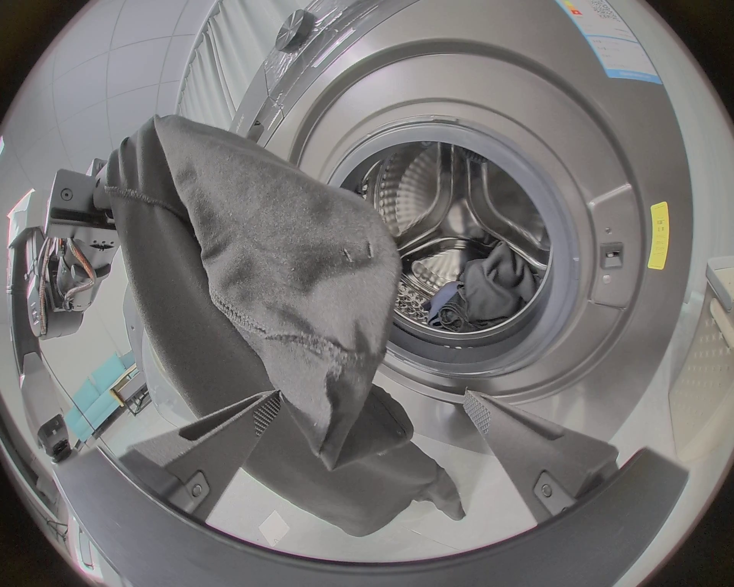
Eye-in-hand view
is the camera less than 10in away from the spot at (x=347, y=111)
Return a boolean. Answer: True
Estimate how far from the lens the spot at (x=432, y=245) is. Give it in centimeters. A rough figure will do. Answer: Approximately 50cm.
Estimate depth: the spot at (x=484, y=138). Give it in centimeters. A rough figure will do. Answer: The spot at (x=484, y=138) sits about 12cm away.
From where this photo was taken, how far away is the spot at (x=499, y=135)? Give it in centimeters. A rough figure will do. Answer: 11cm from the camera.
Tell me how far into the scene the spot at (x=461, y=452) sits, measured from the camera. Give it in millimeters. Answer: About 371mm.
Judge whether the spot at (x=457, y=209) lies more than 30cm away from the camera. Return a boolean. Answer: True
